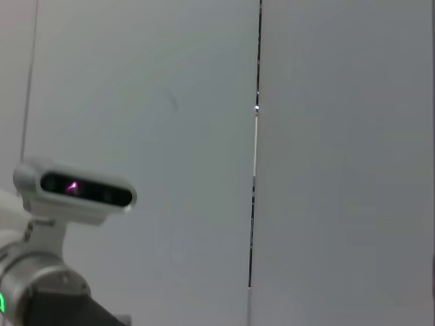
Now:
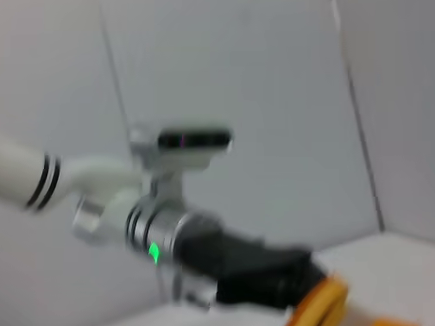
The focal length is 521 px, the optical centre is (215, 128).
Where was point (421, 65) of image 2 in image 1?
[321, 197]
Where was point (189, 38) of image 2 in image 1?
[115, 104]
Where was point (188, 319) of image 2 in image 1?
out of view
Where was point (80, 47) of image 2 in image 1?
[1, 77]
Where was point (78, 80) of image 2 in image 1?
out of view
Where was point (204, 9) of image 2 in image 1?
[139, 82]
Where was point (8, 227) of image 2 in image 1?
out of view
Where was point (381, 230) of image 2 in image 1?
out of view
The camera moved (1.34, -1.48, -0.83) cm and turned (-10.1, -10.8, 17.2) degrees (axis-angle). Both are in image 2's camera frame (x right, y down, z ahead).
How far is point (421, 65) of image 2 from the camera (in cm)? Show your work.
Same point in image 1: (321, 197)
Lens distortion: small
With the camera's turn undone = (321, 197) rotated by (10.1, 10.8, -17.2) degrees = (430, 56)
Parallax in x = 430 - 421 = 9 px, too small to triangulate
Depth: about 84.9 cm
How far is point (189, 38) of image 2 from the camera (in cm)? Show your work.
Same point in image 1: (115, 104)
Lens distortion: small
With the camera's turn undone = (115, 104) rotated by (10.1, 10.8, -17.2) degrees = (196, 29)
Parallax in y = 29 - 38 = -9 px, too small to triangulate
Depth: about 93.9 cm
